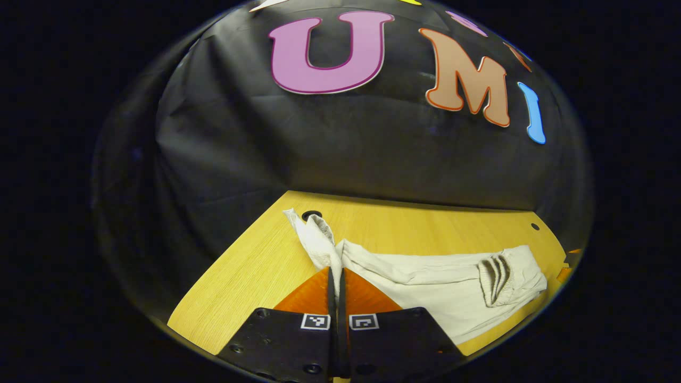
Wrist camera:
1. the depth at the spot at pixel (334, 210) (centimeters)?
45.0 cm
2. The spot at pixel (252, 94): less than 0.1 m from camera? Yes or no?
no
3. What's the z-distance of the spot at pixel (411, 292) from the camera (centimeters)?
19.6 cm
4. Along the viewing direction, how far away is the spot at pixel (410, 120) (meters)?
0.318 m
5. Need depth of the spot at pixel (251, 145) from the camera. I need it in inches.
15.9 in
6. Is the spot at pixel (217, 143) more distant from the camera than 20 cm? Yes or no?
yes
